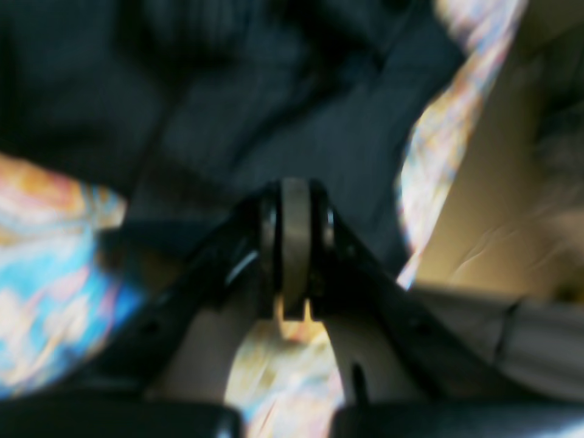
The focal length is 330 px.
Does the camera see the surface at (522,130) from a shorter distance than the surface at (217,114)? nope
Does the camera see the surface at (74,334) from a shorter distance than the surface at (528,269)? yep
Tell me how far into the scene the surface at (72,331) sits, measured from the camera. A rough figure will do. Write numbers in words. fourteen centimetres
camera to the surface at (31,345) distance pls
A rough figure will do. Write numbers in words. thirteen centimetres
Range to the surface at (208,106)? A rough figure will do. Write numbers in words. fifteen centimetres
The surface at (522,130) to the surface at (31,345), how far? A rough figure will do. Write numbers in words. two hundred twenty-three centimetres
